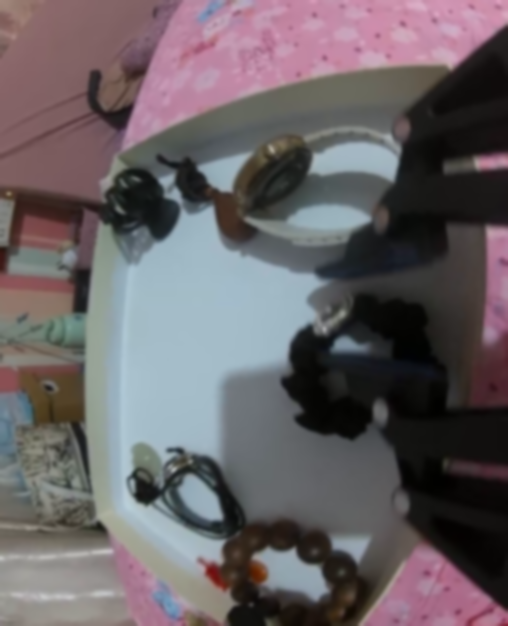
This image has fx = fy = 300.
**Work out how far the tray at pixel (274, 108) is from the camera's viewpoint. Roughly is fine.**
Approximately 14 cm.

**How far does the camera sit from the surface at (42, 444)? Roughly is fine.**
It's roughly 48 cm from the lens.

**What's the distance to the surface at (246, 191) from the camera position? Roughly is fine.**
That's 13 cm.

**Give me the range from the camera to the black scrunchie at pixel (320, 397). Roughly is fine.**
Looks like 13 cm.

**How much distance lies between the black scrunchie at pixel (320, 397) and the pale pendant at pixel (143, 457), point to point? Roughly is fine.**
I get 16 cm.

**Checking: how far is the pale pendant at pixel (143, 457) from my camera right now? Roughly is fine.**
About 21 cm.

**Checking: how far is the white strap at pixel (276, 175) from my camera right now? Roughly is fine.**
I'd say 13 cm.

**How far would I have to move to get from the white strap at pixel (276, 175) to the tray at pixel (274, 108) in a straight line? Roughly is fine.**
Just about 5 cm.

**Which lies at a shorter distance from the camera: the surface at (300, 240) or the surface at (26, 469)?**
Going with the surface at (300, 240).

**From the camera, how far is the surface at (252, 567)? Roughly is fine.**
Roughly 15 cm.

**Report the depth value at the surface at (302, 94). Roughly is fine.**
12 cm from the camera.

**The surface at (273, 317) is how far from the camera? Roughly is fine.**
Close to 16 cm.

